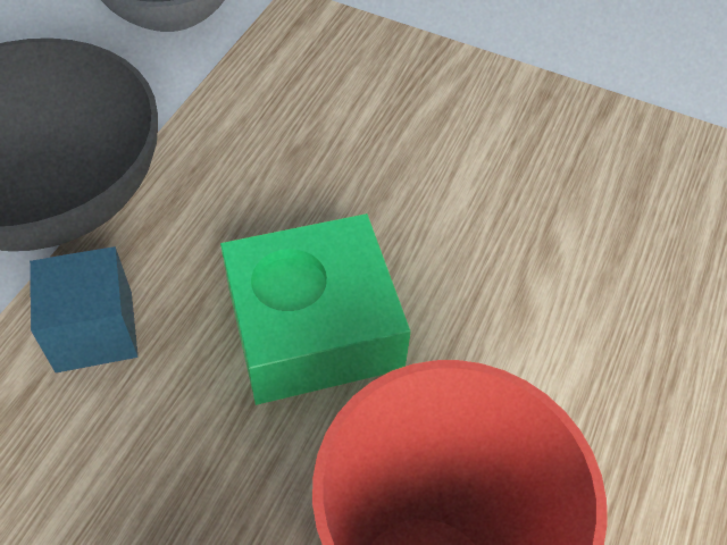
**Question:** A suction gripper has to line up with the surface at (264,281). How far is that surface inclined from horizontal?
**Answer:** 0°

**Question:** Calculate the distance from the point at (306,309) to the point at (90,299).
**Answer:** 4 in

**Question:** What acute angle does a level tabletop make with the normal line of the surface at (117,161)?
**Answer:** 54°

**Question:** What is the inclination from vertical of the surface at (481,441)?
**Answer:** 7°

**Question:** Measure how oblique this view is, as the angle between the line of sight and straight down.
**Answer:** 35°

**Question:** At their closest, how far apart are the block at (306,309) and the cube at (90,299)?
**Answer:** 2 in

